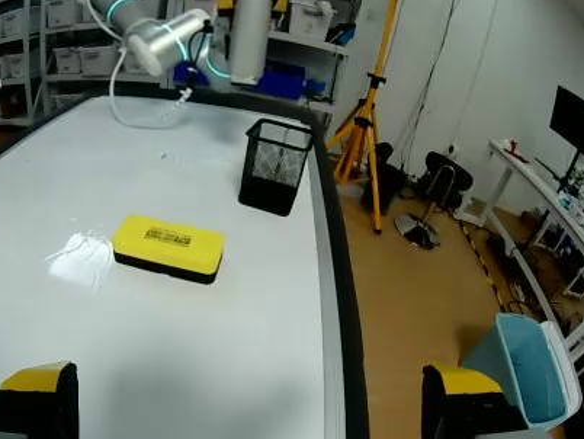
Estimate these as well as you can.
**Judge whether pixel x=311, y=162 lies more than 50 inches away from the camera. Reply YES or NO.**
NO.

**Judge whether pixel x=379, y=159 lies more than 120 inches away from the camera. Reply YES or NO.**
NO.

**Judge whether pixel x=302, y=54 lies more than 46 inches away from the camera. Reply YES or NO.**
YES.

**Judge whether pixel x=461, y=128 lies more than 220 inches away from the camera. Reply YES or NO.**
NO.

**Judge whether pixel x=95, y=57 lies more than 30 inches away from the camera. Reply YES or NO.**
YES.

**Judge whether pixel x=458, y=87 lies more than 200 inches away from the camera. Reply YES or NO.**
NO.

